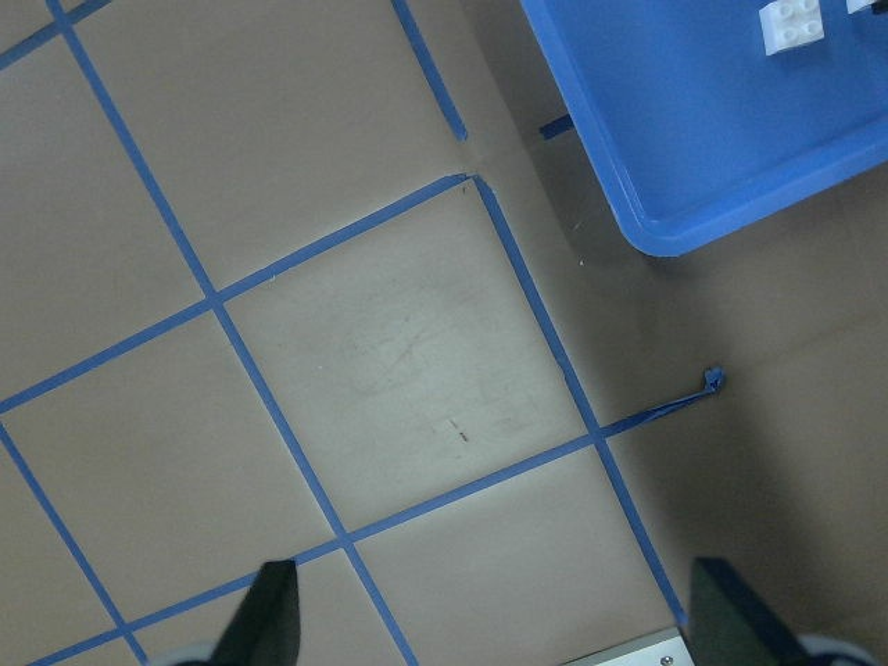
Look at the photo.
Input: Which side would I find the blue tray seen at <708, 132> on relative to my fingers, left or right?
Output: right
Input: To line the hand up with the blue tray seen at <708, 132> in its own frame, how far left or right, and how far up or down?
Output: right 18.2cm, up 17.5cm
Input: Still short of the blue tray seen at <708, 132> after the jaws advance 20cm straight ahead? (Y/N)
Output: Y
